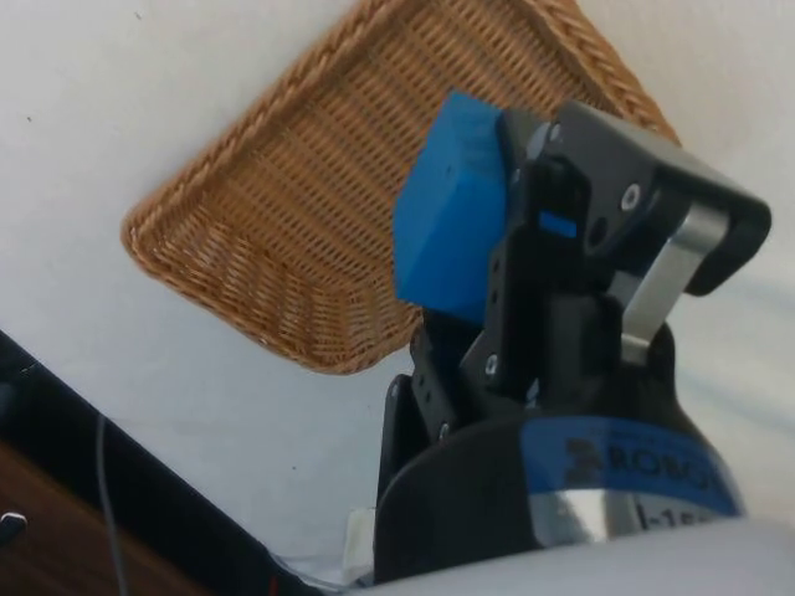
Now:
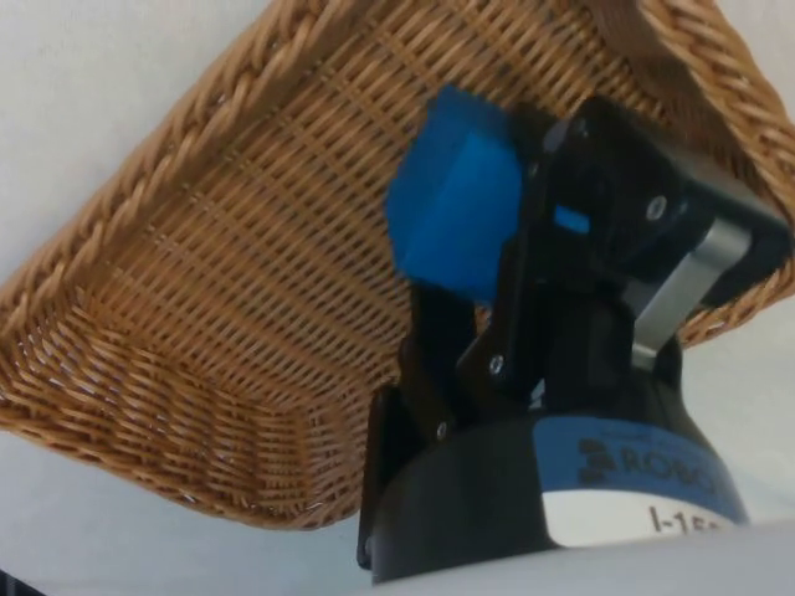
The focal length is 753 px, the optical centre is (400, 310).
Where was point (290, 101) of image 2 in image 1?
[349, 70]
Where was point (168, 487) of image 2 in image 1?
[253, 331]
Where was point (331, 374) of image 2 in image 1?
[366, 264]
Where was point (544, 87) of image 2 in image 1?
[508, 67]
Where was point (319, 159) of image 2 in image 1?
[366, 108]
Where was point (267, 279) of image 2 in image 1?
[327, 191]
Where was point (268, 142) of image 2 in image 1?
[334, 96]
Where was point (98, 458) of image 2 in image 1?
[210, 305]
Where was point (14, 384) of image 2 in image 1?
[162, 249]
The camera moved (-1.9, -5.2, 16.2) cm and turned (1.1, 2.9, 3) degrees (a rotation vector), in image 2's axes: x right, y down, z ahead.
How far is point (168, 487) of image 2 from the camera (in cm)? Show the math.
Same point in image 1: (253, 331)
Lens distortion: small
Corrected for the turn = (253, 331) rotated by (-1.1, -2.9, -3) degrees = (215, 355)
Parallax in y = 355 - 487 = -132 px
Pixels from centre = 355 - 310 = 45 px
Depth = (focal length * move down - pixels from centre * move ahead) / parallax = (753 * (-5.2) - 45 * 16.2) / (-132) = (-3915.6 - 729) / (-132) = -4644.6 / (-132) = 35.2 cm
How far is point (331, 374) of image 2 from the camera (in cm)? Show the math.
Same point in image 1: (366, 264)
Lens distortion: small
Corrected for the turn = (366, 264) rotated by (-1.1, -2.9, -3) degrees = (326, 281)
Parallax in y = 281 - 374 = -93 px
Pixels from centre = 281 - 310 = -29 px
Depth = (focal length * move down - pixels from centre * move ahead) / parallax = (753 * (-5.2) - (-29) * 16.2) / (-93) = (-3915.6 - (-469.8)) / (-93) = -3445.8 / (-93) = 37.1 cm
